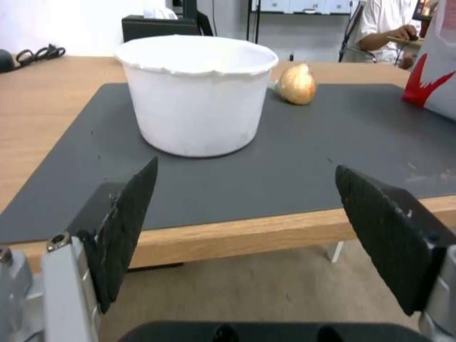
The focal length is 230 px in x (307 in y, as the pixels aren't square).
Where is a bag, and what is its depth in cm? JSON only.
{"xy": [431, 84], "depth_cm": 50.4}
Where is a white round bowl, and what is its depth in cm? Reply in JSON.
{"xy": [198, 87], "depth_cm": 27.7}
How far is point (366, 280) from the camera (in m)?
1.19
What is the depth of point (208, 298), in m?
1.08
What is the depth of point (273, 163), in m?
0.33
